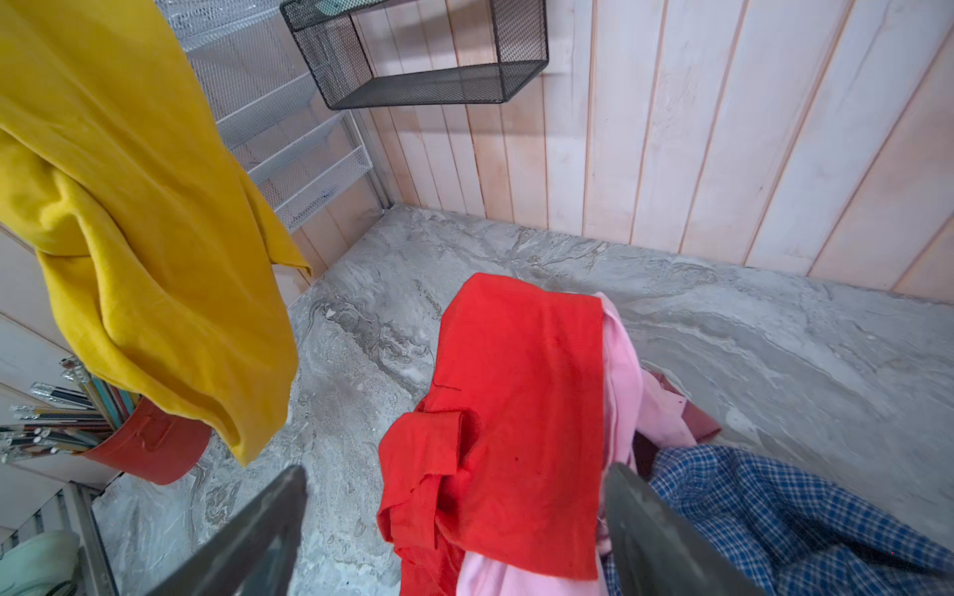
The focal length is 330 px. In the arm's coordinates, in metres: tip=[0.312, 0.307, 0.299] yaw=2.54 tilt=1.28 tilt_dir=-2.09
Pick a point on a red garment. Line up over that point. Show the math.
Red garment: pixel (516, 403)
Going straight down, the gripper lands at: (522, 573)
Offset right in the picture ≈ 0.011 m
Offset up in the picture ≈ 0.100 m
Picture right, in the arm's axes = (cos(yaw), sin(yaw)) = (cos(2.54), sin(2.54)) = (-0.824, 0.566)
Picture up, in the arm's axes = (-sin(yaw), cos(yaw)) = (-0.566, -0.824)
Move = offset right × picture right + offset up × picture up = 0.011 × (-0.824, 0.566) + 0.100 × (-0.566, -0.824) = (-0.066, -0.076) m
Target = tip + move = (0.312, 0.307) + (-0.066, -0.076) = (0.246, 0.231) m
Length of the move = √((-0.066)² + (-0.076)²) = 0.101 m
Lined up to begin with (within 0.02 m)? 0.101 ≥ 0.02, so no
